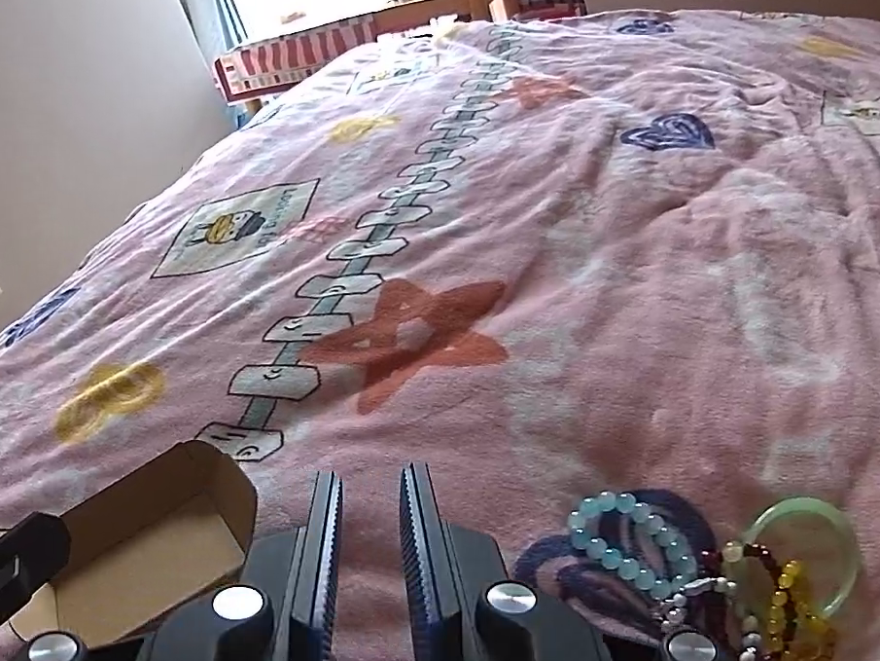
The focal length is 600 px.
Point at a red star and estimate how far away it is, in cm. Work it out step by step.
Pixel: (367, 345)
Opposite edges: (333, 364), (498, 301)
Size in pixels = sqrt((498 - 333)^2 + (364 - 301)^2) = 177 px
Physical size: about 14.4 cm
Distance from the camera = focal length * physical size / size in pixels = 600 * 14.4 / 177 = 48.8 cm
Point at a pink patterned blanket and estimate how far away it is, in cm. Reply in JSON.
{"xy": [729, 261], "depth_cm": 43.3}
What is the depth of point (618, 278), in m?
0.462
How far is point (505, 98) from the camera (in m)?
0.826
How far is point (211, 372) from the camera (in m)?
0.517
